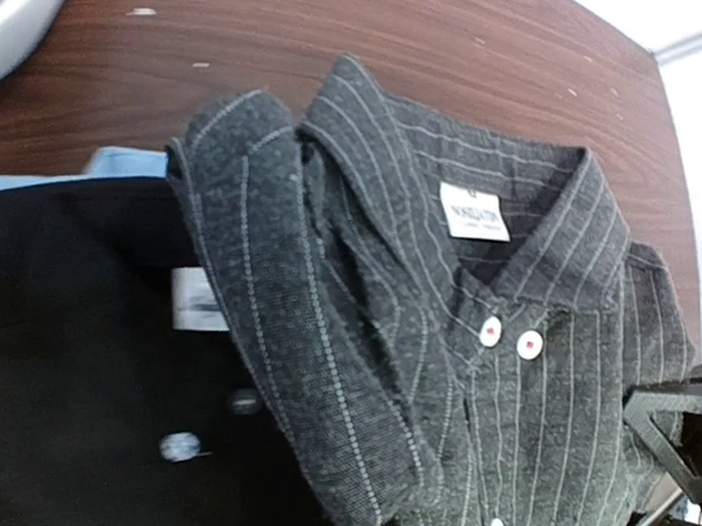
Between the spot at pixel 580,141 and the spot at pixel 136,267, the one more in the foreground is the spot at pixel 136,267.
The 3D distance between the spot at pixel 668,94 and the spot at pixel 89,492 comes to 86.4 cm.
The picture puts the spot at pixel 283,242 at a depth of 9.1 cm.
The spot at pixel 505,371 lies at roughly 14.9 cm from the camera.
